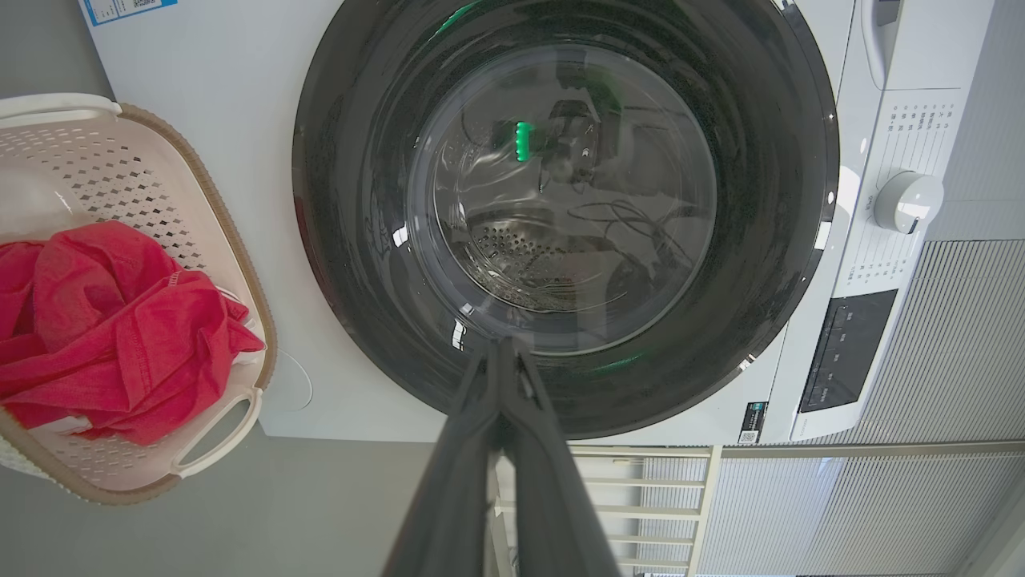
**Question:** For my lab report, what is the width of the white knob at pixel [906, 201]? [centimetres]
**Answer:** 4.9 cm

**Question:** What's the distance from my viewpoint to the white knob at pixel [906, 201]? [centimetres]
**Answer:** 31.2 cm

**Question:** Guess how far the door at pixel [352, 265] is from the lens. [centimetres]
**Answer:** 36.8 cm

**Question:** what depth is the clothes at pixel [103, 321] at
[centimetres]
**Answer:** 27.6 cm

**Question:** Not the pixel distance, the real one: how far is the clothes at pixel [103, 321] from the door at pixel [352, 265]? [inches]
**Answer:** 7.2 in

